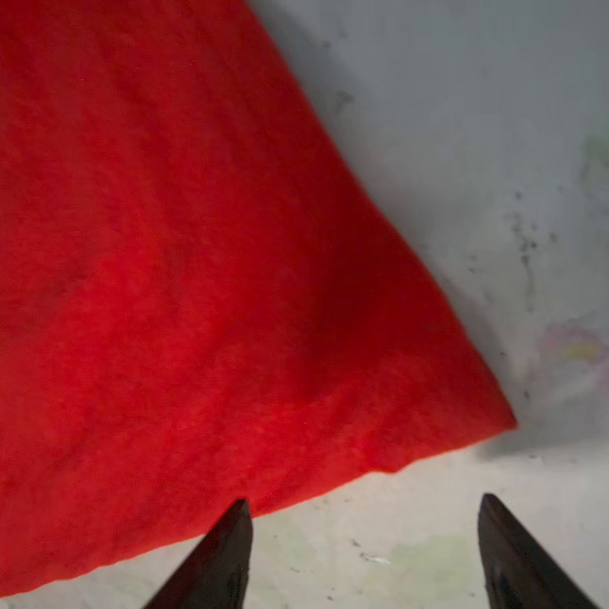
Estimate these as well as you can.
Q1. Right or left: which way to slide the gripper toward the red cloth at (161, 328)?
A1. Left

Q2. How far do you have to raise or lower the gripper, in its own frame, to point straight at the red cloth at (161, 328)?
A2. 0.027 meters up

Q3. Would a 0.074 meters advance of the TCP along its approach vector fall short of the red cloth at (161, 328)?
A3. No

